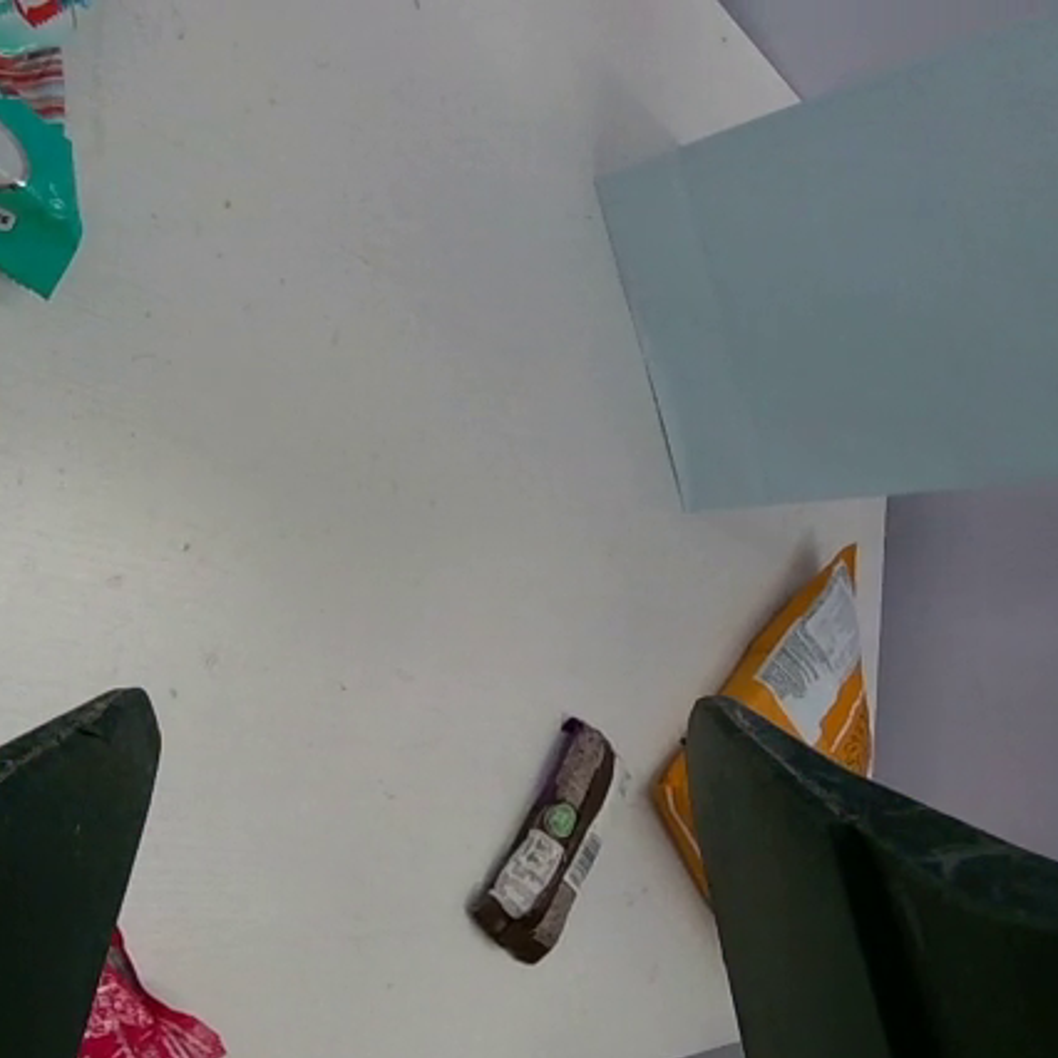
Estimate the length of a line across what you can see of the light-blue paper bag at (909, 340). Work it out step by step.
Actual size ≈ 19.2 cm
Edges: (880, 81), (926, 488)
Size in the image = √((926 − 880)² + (488 − 81)²) = 410 px
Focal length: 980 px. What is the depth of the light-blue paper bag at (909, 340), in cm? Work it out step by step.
Distance = focal length × actual size ÷ size in the image = 980 × 19.2 ÷ 410 = 45.9 cm
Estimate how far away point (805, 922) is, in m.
0.10
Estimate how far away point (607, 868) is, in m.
0.56
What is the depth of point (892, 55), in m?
0.70
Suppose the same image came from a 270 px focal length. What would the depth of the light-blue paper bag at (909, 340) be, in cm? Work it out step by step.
Distance = focal length × actual size ÷ size in the image = 270 × 19.2 ÷ 410 = 12.6 cm
